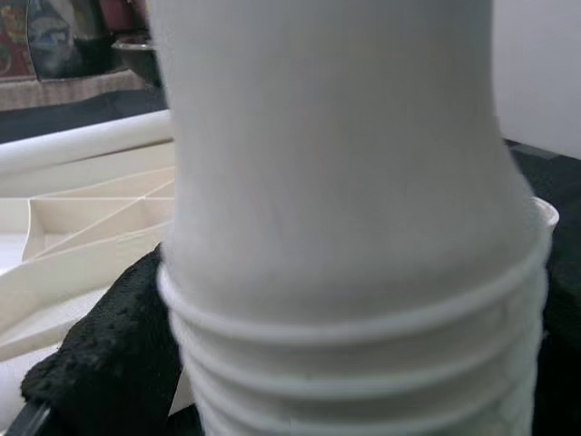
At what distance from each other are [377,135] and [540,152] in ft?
1.663

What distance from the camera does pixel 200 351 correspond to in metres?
0.062

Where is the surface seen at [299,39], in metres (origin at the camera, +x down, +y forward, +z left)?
(-0.027, 0.055, -0.001)

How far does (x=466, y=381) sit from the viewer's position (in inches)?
2.36

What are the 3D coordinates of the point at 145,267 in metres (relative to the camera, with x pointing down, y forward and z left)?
(0.010, 0.075, 0.030)

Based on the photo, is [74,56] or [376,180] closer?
[376,180]

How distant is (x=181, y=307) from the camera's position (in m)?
0.064

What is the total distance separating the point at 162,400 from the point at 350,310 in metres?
0.041

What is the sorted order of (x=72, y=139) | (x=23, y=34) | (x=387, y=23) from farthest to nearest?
(x=23, y=34)
(x=72, y=139)
(x=387, y=23)

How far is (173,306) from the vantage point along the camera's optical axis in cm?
6.6

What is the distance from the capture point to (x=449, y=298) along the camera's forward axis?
60 millimetres

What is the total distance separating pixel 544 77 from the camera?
450 mm

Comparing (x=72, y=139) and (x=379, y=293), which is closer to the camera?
(x=379, y=293)

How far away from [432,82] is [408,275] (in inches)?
1.20

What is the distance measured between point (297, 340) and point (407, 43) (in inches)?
1.85

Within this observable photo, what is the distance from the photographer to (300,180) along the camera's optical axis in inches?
2.24

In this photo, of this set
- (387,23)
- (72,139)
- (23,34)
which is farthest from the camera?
(23,34)

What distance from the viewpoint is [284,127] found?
0.055 m

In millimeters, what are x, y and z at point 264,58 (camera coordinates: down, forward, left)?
(-24, 55, 4)

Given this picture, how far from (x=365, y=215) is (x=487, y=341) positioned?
0.098 feet

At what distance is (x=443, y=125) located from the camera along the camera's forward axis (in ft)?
0.200

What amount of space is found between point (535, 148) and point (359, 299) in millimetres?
521

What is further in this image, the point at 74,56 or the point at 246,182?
the point at 74,56
